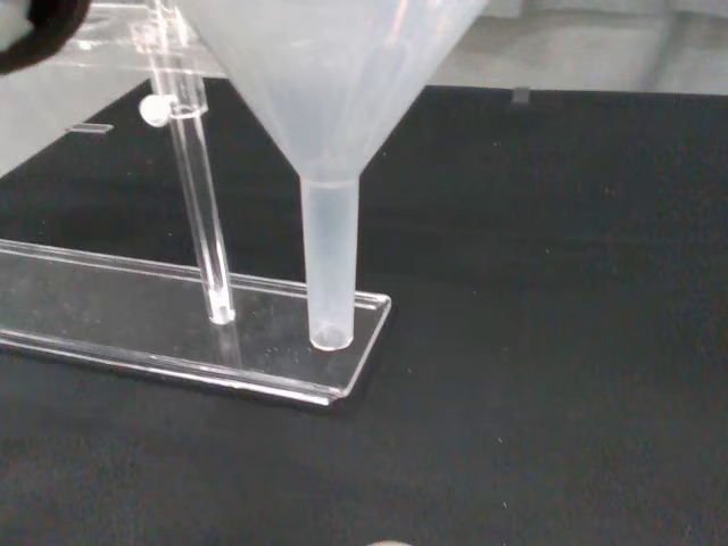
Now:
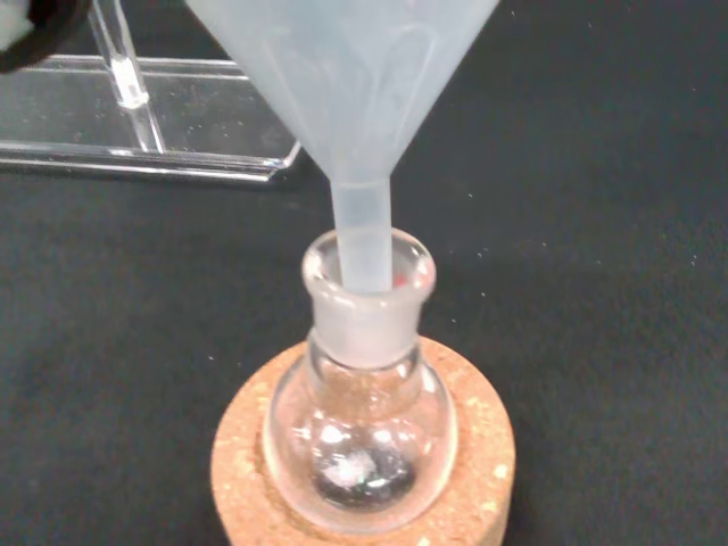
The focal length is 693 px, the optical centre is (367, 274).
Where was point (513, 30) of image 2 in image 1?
[549, 273]
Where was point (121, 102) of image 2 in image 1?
[211, 318]
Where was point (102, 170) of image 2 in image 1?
[191, 380]
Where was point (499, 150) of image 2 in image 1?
[529, 396]
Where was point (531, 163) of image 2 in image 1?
[557, 413]
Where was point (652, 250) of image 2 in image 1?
[657, 517]
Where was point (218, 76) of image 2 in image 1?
[293, 295]
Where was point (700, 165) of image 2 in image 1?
[706, 433]
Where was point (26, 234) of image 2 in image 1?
[123, 440]
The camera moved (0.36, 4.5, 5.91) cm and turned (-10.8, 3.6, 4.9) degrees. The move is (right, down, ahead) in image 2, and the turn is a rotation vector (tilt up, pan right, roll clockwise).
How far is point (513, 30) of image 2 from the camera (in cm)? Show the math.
In image 1: (549, 273)
Lens distortion: small
Without the rotation = (549, 273) rotated by (10.8, -3.6, -4.9) degrees = (500, 128)
Disparity in y = 128 - 30 = 98 px
Pixels from centre = 128 - 274 = -146 px
Depth = (focal length * move down - pixels from centre * move ahead) / disparity = (693 * 4.5 - (-146) * 5.91) / 98 = (3118.5 - (-862.86)) / 98 = 3981.36 / 98 = 40.6 cm
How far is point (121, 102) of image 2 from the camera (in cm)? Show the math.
In image 1: (211, 318)
Lens distortion: small
Without the rotation = (211, 318) rotated by (10.8, -3.6, -4.9) degrees = (163, 202)
Disparity in y = 202 - 102 = 100 px
Pixels from centre = 202 - 274 = -72 px
Depth = (focal length * move down - pixels from centre * move ahead) / disparity = (693 * 4.5 - (-72) * 5.91) / 100 = (3118.5 - (-425.52)) / 100 = 3544.02 / 100 = 35.4 cm
